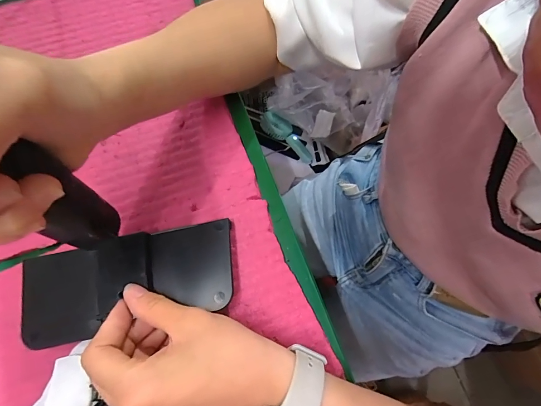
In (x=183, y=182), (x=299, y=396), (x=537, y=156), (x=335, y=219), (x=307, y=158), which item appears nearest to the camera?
(x=537, y=156)

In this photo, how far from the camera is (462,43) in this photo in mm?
203

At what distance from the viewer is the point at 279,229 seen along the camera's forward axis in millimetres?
281

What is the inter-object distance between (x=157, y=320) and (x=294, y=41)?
0.821ft

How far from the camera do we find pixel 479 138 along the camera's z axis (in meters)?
0.215

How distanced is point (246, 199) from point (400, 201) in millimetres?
163

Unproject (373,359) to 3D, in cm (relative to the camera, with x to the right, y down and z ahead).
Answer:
(16.1, 24.3, 48.7)

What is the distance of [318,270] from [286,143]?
55.6cm

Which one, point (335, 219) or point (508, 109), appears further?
point (335, 219)

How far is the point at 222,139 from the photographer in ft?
0.993

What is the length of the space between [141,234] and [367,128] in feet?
2.356

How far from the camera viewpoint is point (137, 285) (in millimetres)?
223

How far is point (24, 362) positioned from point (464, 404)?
1067 mm

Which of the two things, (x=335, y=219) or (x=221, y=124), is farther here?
(x=335, y=219)

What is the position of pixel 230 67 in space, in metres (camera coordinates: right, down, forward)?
(-0.034, -0.117, 0.269)

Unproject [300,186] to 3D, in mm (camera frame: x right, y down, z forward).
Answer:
(55, -30, 563)

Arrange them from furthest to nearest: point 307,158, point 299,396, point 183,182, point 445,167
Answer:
1. point 307,158
2. point 183,182
3. point 445,167
4. point 299,396

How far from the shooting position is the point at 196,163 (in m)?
0.294

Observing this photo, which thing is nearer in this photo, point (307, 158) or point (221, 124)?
point (221, 124)

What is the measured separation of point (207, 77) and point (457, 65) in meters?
0.178

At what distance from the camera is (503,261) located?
24.1cm

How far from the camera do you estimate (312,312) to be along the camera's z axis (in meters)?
0.250

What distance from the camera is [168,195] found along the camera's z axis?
284 millimetres
